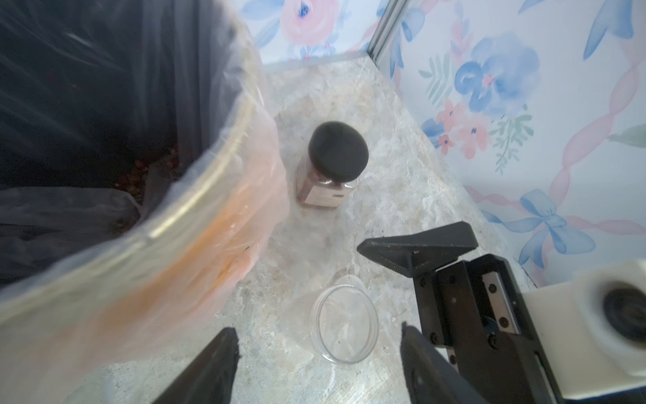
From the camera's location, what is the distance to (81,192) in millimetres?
231

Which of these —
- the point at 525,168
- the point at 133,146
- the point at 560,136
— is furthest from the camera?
the point at 525,168

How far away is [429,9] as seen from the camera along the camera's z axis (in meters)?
0.52

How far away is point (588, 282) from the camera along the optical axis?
3.59 inches

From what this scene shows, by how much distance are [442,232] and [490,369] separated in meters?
0.08

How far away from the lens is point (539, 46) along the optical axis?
1.348ft

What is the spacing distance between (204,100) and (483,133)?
57.3cm

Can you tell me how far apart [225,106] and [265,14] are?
1.375 ft

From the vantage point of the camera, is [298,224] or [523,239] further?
[523,239]

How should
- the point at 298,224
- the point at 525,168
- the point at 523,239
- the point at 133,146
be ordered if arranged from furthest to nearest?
the point at 523,239, the point at 525,168, the point at 298,224, the point at 133,146

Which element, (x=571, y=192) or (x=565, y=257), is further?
(x=565, y=257)

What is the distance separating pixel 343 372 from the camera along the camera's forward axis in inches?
12.49

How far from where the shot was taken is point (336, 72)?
551 mm

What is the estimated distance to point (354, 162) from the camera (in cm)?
31.5

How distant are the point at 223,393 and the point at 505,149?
624mm

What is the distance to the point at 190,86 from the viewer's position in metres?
0.19

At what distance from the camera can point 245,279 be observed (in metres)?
0.32

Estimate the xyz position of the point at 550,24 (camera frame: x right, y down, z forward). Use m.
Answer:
(0.379, -0.277, 0.393)

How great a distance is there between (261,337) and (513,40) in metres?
0.64

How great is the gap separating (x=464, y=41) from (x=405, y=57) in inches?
5.40

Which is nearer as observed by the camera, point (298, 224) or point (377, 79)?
point (298, 224)

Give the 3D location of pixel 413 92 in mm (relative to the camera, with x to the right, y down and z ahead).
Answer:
(238, -269, 611)

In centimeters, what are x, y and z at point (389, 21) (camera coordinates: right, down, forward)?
(16.5, -41.9, 58.0)
